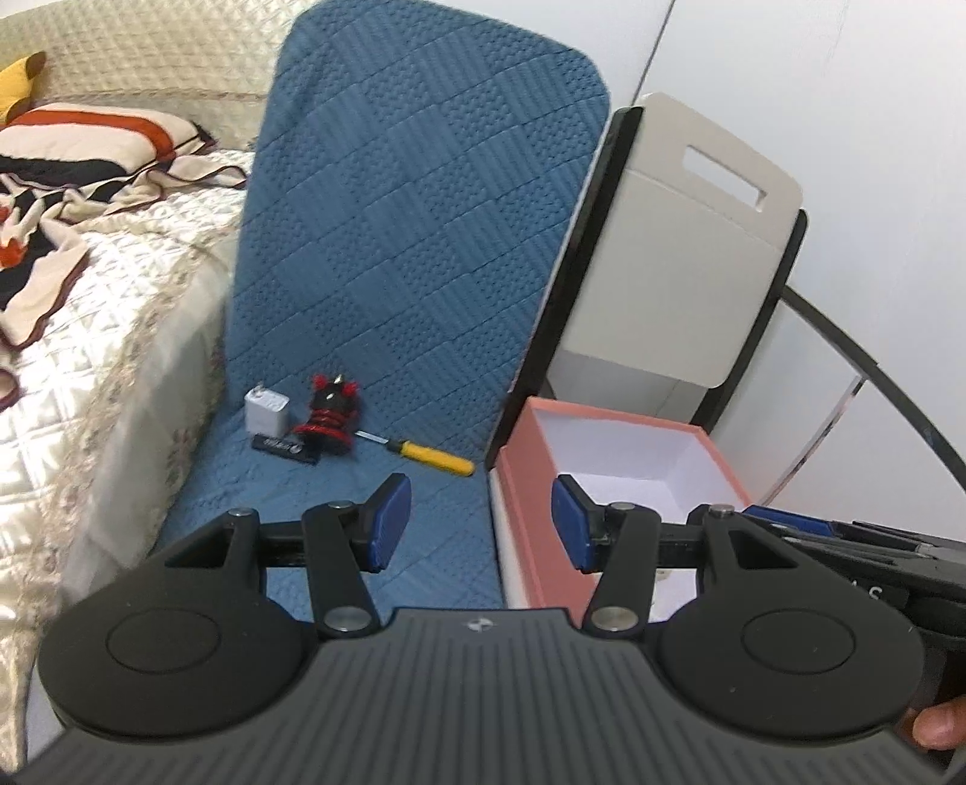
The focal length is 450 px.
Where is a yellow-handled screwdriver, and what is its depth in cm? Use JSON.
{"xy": [438, 459], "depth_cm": 57.8}
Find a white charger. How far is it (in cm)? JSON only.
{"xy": [266, 407], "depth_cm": 49.7}
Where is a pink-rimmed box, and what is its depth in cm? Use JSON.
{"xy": [665, 467], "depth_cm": 68.8}
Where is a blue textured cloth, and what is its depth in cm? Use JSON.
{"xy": [427, 142], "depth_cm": 42.0}
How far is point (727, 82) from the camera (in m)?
0.772
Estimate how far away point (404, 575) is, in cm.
43.3
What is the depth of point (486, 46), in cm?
37.3
